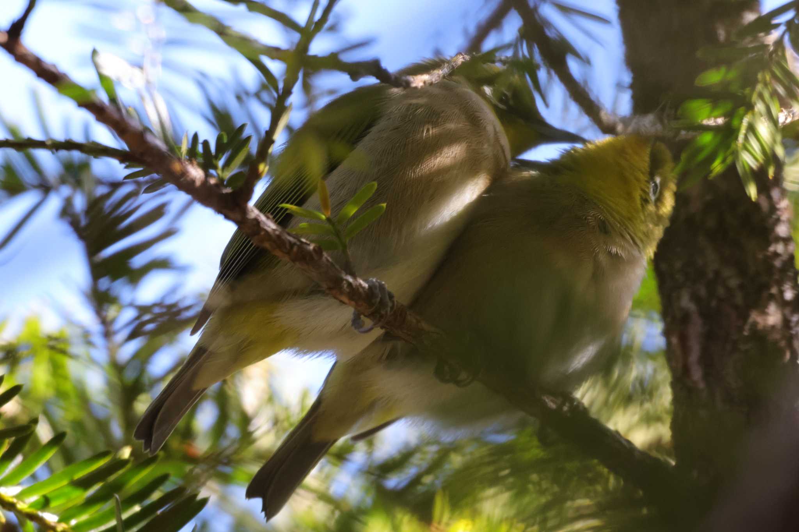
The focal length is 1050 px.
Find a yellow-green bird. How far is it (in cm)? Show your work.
Position in the image: (393, 249)
Edges: (134, 434), (514, 73)
Span in pixels = √((514 − 134)² + (434 − 73)²) = 524 px
True span ≈ 10.3 cm
Depth = focal length × true span ÷ span in pixels = 1050 × 10.3 ÷ 524 = 20.6 cm
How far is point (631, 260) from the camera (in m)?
0.211
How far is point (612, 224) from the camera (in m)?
0.211
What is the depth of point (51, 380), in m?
0.184
